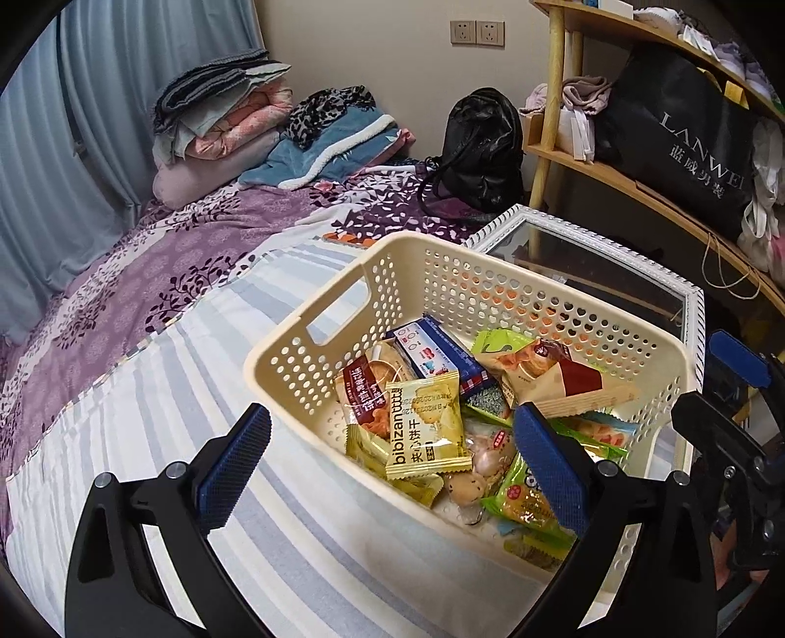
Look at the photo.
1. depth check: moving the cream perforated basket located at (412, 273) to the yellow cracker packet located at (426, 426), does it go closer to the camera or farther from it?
closer
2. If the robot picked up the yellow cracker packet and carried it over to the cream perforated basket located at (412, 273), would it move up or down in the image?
up
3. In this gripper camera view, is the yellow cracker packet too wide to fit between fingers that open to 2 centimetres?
yes
